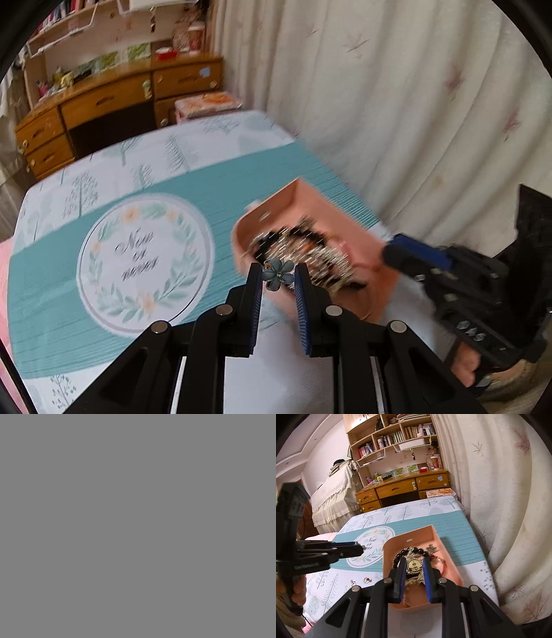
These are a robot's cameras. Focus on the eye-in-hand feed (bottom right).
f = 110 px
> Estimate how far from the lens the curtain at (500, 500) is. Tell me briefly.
Roughly 25.3 cm from the viewpoint.
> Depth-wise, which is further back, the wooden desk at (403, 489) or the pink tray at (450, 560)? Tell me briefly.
The wooden desk sits farther back.
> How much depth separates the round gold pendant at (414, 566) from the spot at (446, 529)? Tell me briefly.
Estimated 18.0 cm.
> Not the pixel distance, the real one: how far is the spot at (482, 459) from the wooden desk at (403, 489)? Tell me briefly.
They're about 94.3 cm apart.
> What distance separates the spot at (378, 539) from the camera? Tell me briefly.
Somewhere near 35.2 cm.
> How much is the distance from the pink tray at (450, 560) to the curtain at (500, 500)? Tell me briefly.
It comes to 28.6 cm.
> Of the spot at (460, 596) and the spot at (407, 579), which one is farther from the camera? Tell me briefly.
Farther: the spot at (407, 579)
